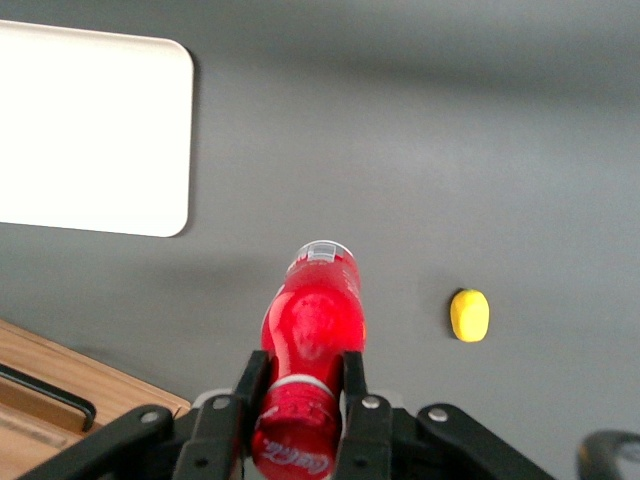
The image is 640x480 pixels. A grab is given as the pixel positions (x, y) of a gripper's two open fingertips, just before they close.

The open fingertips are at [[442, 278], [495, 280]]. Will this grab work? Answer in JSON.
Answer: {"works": false, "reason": "misses"}

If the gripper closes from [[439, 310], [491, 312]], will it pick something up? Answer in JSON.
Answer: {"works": true}

